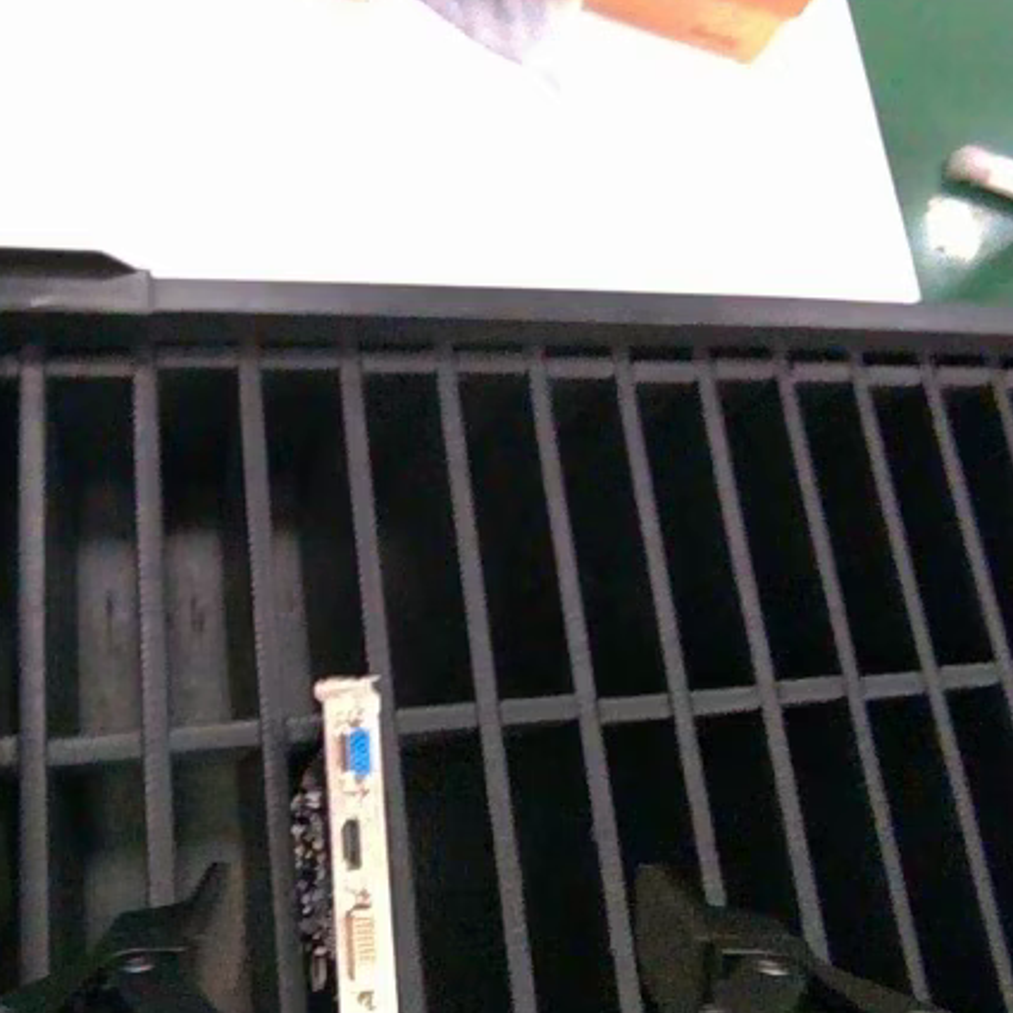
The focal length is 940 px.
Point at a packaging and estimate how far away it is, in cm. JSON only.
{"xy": [728, 10], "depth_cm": 59.9}
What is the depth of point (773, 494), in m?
0.414
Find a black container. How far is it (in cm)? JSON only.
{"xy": [732, 589], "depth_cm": 38.2}
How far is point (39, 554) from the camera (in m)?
0.321
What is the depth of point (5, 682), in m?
0.345
